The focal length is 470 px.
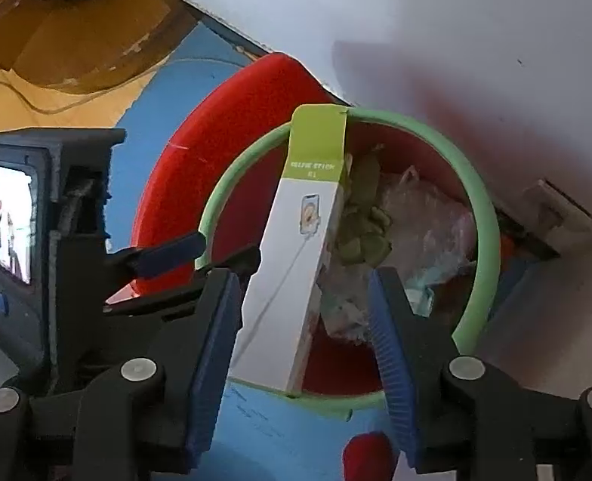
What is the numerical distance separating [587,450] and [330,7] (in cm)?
44.1

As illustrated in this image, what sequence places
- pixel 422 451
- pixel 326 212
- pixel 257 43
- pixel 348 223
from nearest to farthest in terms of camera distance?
pixel 422 451 < pixel 326 212 < pixel 348 223 < pixel 257 43

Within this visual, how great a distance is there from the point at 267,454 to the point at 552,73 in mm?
845

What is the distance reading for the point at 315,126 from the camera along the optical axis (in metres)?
0.38

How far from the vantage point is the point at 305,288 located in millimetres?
338

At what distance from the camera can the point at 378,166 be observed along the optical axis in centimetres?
43.7

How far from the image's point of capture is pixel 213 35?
98.2cm

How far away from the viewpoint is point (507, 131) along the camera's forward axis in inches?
15.56

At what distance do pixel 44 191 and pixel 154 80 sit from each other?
98.3 cm

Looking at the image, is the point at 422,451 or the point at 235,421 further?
the point at 235,421

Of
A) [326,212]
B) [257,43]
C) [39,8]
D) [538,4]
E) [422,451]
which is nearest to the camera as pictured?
[422,451]

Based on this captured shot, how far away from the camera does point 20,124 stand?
3.821 ft

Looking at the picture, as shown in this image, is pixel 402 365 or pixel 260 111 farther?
pixel 260 111

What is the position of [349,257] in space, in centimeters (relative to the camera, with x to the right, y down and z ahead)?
(5.0, 1.6, 43.6)

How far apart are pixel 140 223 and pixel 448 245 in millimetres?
281

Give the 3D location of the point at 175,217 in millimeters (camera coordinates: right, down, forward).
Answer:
(-116, -21, 440)

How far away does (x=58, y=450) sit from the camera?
0.232 ft

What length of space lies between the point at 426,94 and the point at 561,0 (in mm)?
274

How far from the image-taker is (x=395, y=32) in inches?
14.53

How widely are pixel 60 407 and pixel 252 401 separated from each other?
0.86 meters

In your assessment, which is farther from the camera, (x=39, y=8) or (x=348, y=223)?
(x=39, y=8)

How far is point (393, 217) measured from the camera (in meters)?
0.44

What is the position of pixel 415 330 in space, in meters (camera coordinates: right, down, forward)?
(0.025, 0.020, 0.095)
